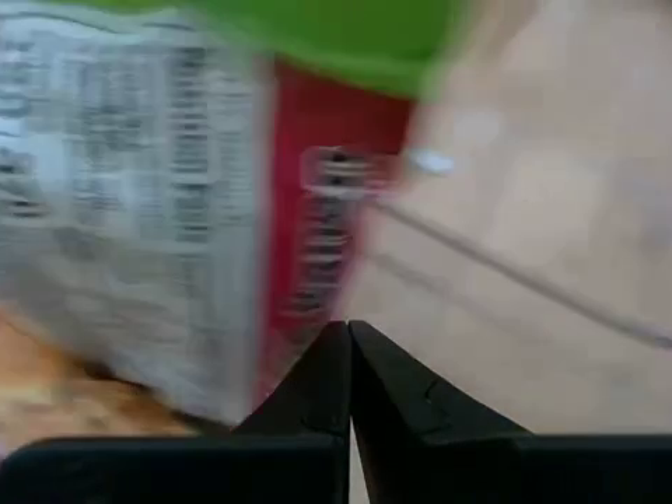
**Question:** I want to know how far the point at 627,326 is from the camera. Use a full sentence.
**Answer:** The camera's distance to the point at 627,326 comes out to 0.185 meters.

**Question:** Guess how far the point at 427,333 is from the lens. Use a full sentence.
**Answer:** From the lens, the point at 427,333 is about 0.171 meters away.

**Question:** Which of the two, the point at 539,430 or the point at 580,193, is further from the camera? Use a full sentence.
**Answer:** Given the point at 539,430 and the point at 580,193, the farther one from the lens is the point at 580,193.

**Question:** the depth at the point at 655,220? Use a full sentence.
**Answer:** The point at 655,220 appears at a camera distance of 0.212 meters.

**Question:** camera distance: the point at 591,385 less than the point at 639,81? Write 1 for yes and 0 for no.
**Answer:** 1

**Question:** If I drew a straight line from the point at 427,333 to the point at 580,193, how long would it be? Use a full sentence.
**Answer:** The segment joining the point at 427,333 and the point at 580,193 has a length of 0.105 meters.

